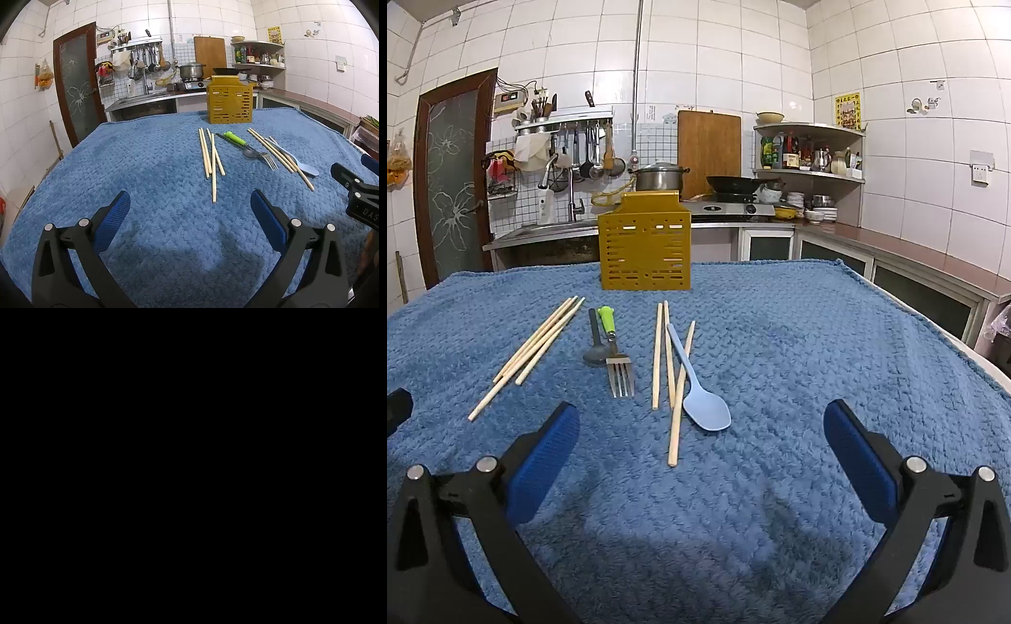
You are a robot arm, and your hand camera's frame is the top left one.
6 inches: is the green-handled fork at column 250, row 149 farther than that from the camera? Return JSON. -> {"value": true}
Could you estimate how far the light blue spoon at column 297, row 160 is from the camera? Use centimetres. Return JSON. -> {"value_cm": 25.1}
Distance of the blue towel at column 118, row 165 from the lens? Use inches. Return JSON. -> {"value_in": 11.5}
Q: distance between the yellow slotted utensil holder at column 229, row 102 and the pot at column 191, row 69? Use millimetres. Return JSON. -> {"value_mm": 1038}
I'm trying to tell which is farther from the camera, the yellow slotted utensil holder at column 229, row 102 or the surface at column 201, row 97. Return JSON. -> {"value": "surface at column 201, row 97"}
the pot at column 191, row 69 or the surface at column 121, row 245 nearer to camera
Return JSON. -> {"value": "surface at column 121, row 245"}
